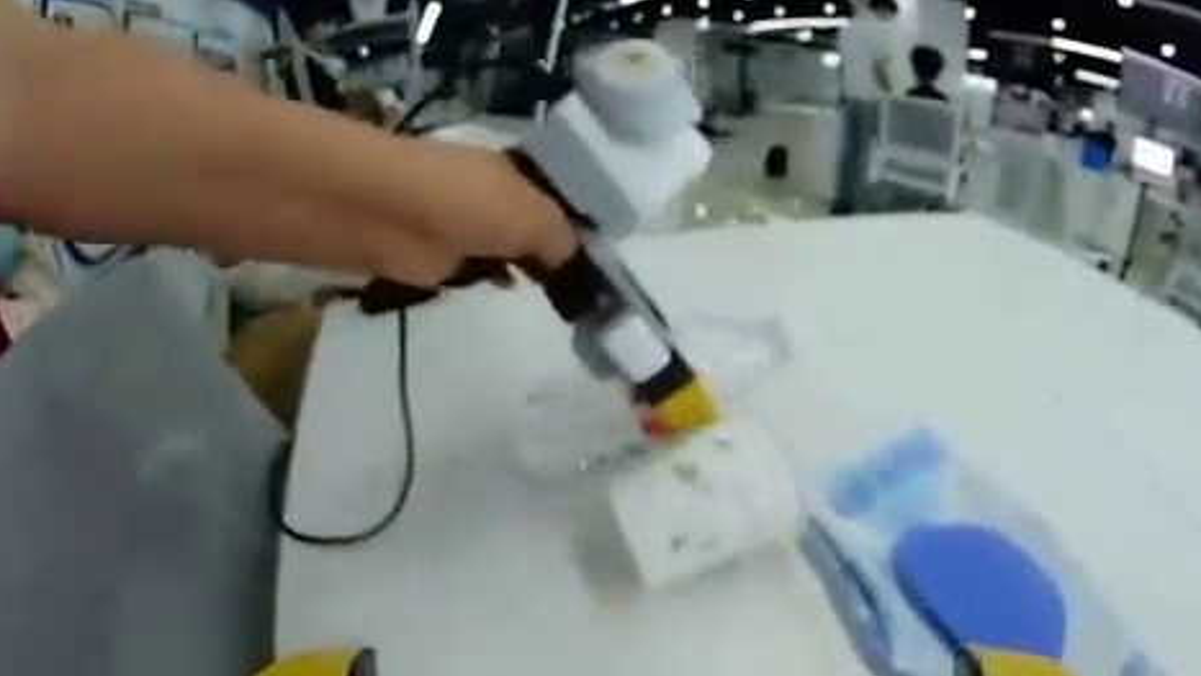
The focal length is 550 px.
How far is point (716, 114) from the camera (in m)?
4.947
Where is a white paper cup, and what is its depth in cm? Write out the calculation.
Pixel: (716, 499)
Opposite edges: (624, 533), (791, 466)
Size in pixels = √((791 − 624)² + (533 − 466)²) = 180 px
Real size ≈ 8.1 cm
Depth = focal length × real size ÷ size in pixels = 550 × 8.1 ÷ 180 = 24.8 cm
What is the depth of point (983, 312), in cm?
53.5
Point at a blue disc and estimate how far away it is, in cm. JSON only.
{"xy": [968, 577], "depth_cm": 23.5}
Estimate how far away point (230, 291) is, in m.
1.136
